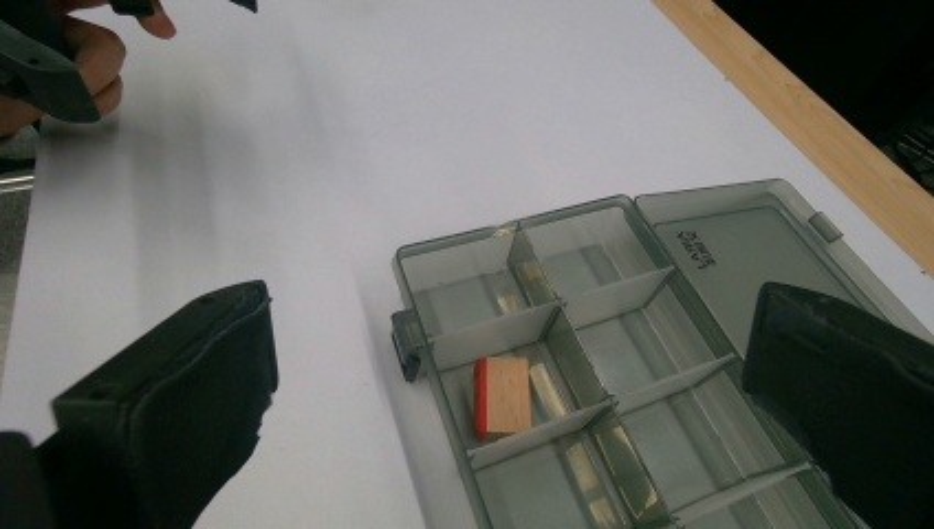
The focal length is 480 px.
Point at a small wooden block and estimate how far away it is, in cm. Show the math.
Location: (501, 373)
Edges: (474, 397), (529, 397)
Size in pixels = 529 − 474 = 55 px
True size ≈ 2.5 cm
Depth = focal length × true size ÷ size in pixels = 480 × 2.5 ÷ 55 = 21.8 cm
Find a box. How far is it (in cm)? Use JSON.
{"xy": [604, 287], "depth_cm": 22.3}
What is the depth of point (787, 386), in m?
0.078
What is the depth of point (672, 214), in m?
0.280
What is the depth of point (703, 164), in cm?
33.7
